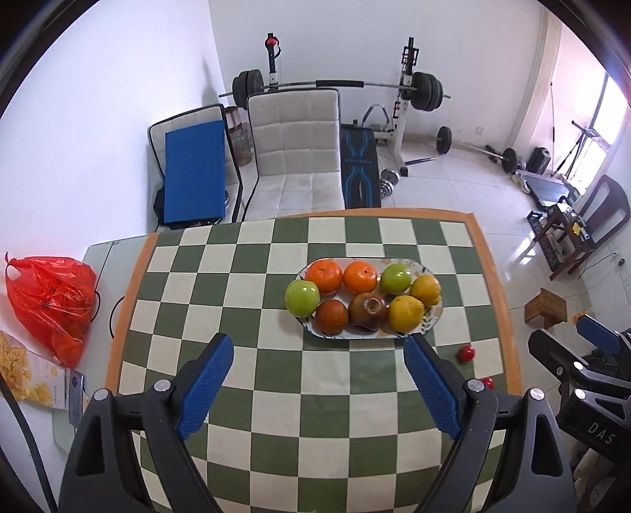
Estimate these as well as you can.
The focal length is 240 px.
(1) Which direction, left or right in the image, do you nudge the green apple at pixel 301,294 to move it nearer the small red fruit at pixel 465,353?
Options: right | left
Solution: right
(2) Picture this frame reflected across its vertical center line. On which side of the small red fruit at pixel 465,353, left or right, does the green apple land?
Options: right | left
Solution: right
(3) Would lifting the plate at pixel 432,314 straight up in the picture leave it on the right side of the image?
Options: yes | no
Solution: yes
